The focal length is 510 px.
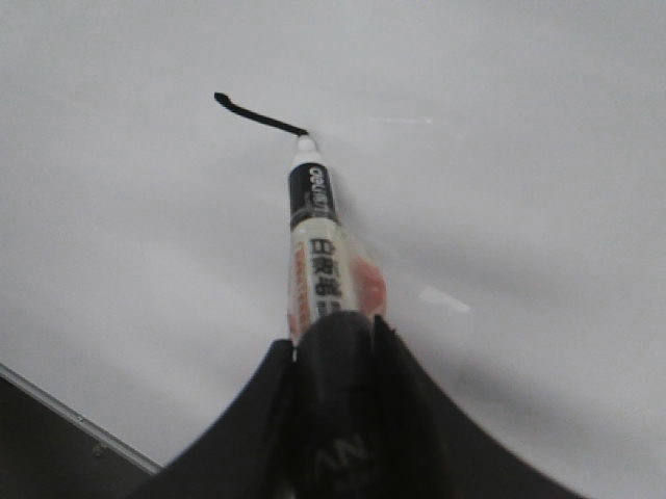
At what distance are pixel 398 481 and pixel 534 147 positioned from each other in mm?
155

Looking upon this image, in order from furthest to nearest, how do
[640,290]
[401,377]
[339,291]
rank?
[640,290], [339,291], [401,377]

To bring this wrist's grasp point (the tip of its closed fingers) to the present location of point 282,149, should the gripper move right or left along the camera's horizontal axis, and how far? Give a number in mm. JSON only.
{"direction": "left", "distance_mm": 24}

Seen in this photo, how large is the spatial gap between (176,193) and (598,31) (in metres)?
0.191

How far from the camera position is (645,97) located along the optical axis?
0.174 meters

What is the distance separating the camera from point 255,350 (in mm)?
266

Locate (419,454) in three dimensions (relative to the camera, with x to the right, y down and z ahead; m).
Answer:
(0.013, 0.030, 0.072)

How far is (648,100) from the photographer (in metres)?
0.173

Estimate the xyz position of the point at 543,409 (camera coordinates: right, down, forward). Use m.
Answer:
(0.082, 0.066, 0.199)

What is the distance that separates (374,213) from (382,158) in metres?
0.023

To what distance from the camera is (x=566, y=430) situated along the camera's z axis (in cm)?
20.0

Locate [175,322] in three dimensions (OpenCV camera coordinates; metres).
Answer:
(-0.086, 0.047, 0.287)

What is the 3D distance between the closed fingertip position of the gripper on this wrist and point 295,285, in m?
0.037

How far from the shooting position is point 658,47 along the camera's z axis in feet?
0.564

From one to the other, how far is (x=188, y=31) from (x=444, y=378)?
0.650ft

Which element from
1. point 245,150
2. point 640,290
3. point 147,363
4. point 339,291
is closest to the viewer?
point 339,291

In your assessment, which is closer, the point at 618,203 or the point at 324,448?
the point at 324,448

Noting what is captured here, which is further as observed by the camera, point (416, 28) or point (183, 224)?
point (183, 224)

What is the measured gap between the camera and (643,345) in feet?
0.568

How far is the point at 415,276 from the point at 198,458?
5.61 inches

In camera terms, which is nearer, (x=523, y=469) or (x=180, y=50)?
(x=523, y=469)

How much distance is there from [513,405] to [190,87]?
0.201 metres

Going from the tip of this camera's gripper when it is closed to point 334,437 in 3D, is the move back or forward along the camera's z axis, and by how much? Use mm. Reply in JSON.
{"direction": "back", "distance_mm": 33}

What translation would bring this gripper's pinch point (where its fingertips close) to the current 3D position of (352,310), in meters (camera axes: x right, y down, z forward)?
(0.003, -0.013, 0.014)

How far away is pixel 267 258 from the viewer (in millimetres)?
239

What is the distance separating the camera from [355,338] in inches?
4.43

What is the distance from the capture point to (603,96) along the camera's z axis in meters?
0.179
